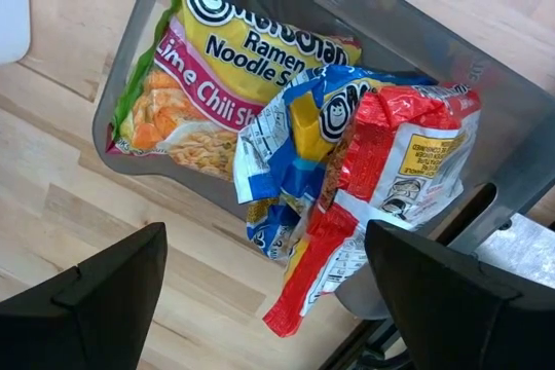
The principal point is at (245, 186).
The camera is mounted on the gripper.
With x forward, y left, z up as the camera axes, give the position of the noodle packet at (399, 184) relative to the gripper's fingertips in millimeters. Answer: (4, -43, 18)
